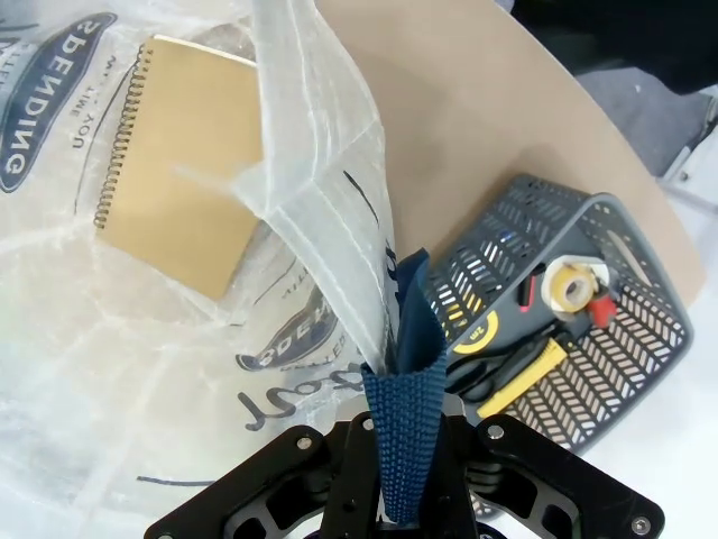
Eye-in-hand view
### From where this photo was taken, how far away is the spot at (607, 154)? Answer in a sentence.
From where the picture was taken, the spot at (607, 154) is about 33.9 cm away.

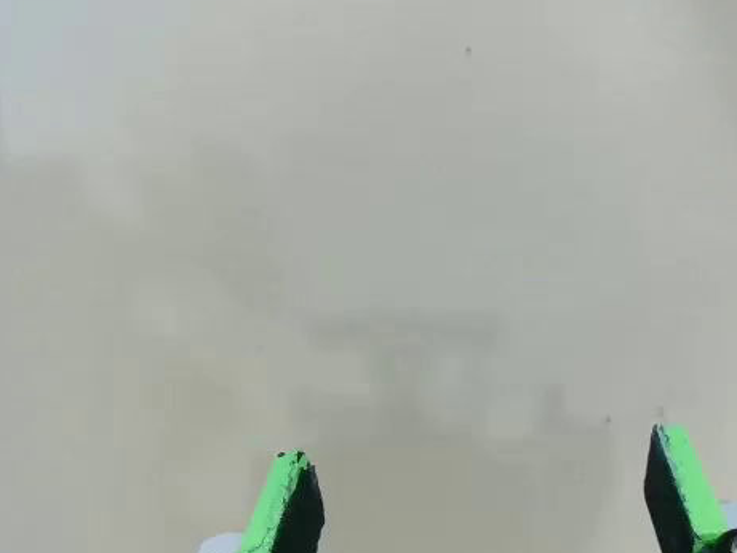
### From where this photo was taken, how far away is the spot at (40, 184)? Answer in a sentence.
From where the picture was taken, the spot at (40, 184) is about 29.9 cm away.

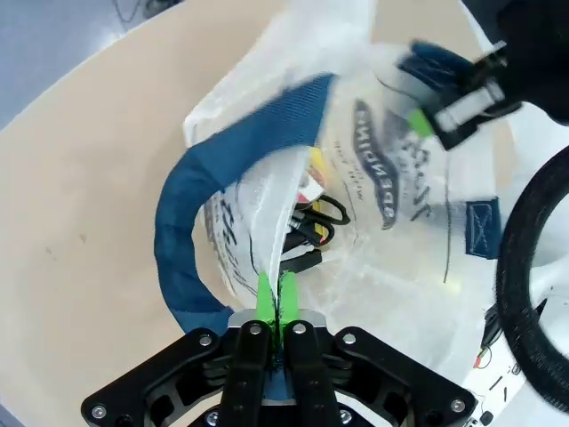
### From where this photo was taken, how far away is the spot at (74, 197)? Answer in a sentence.
From where the picture was taken, the spot at (74, 197) is about 34.5 cm away.

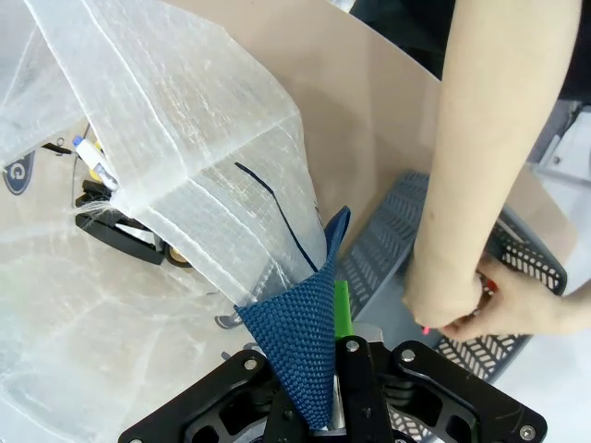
### From where this photo was taken, how far away is the spot at (319, 187)? Answer in a sentence.
From where the picture was taken, the spot at (319, 187) is about 38.0 cm away.

